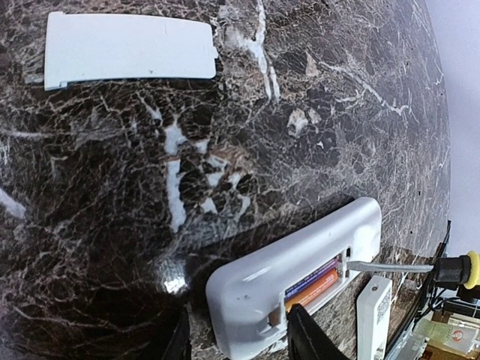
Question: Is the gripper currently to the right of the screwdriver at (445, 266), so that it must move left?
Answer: No

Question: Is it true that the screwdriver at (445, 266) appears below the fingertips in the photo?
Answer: No

